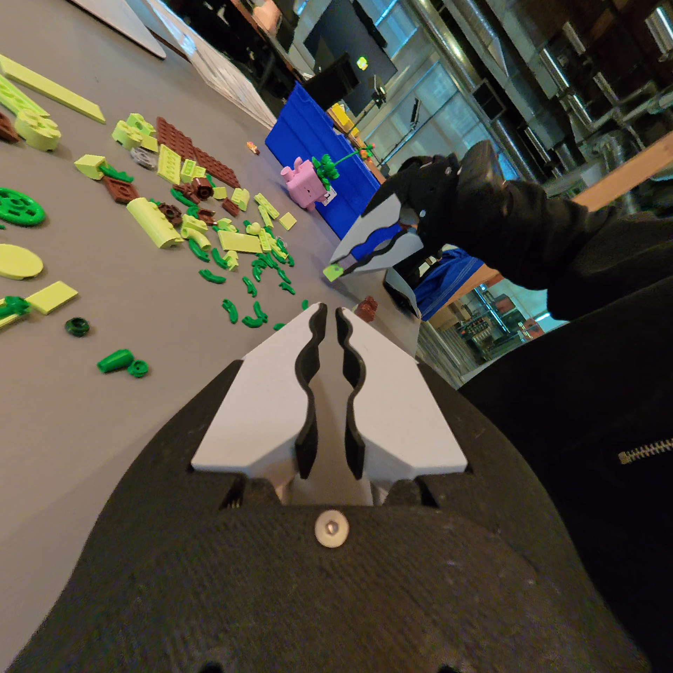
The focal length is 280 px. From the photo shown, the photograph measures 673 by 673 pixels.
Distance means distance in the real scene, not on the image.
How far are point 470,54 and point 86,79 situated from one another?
6.84m

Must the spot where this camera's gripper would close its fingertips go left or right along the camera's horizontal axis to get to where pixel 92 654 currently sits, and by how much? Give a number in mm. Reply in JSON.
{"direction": "left", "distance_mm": 32}

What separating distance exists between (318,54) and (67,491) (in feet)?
12.77

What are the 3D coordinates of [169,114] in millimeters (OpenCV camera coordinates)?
(-172, -230, 292)

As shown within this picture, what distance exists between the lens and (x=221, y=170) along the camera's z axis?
30.0cm

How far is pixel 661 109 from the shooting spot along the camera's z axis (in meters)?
2.15

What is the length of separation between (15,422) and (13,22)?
0.933ft

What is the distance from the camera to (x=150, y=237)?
0.18 meters

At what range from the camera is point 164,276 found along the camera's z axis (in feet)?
0.56

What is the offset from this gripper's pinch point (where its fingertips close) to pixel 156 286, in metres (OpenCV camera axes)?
(-0.103, -0.015, 0.010)

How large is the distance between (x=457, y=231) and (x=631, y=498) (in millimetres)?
253

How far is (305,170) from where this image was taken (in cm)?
41.4

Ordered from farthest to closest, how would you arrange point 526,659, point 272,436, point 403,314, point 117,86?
point 403,314 > point 117,86 > point 272,436 > point 526,659

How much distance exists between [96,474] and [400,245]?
304 mm

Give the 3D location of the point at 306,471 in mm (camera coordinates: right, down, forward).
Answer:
(-15, 67, 140)

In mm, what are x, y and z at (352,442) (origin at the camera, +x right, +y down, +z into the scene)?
(4, 28, 75)

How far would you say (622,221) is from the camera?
33.8 cm

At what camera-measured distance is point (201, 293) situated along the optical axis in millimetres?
186

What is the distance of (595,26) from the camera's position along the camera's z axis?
2.92 meters

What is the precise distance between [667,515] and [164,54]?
64.7cm

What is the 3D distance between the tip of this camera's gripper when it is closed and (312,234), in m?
0.31

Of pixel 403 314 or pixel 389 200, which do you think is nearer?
pixel 389 200

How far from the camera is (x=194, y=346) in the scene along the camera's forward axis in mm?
160

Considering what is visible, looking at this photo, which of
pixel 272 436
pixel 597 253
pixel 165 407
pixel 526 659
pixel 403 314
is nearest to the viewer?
pixel 526 659

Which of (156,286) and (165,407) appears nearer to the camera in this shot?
(165,407)

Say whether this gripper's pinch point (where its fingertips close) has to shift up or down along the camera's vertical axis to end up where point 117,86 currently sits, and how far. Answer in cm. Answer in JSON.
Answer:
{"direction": "up", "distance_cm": 20.3}

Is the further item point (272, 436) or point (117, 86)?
point (117, 86)
